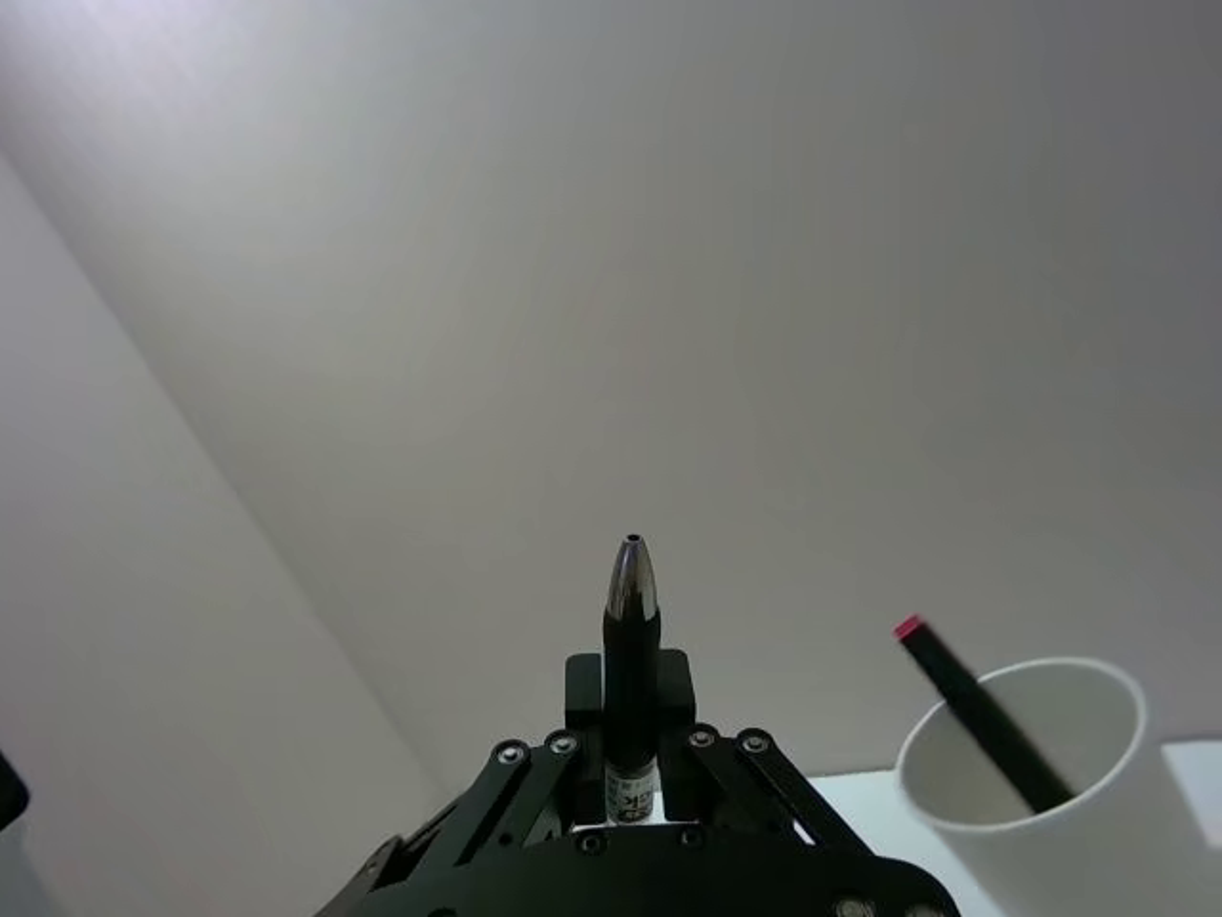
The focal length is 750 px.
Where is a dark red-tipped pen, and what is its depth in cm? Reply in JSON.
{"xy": [999, 736], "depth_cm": 28.1}
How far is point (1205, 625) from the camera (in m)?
0.336
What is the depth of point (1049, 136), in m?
0.294
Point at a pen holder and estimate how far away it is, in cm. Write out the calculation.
Location: (1121, 849)
Opposite edges: (962, 861), (1166, 764)
Size in pixels = √((1166 - 962)² + (861 - 764)²) = 226 px
Real size ≈ 6.8 cm
Depth = focal length × real size / size in pixels = 750 × 6.8 / 226 = 22.6 cm
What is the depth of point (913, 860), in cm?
40.0
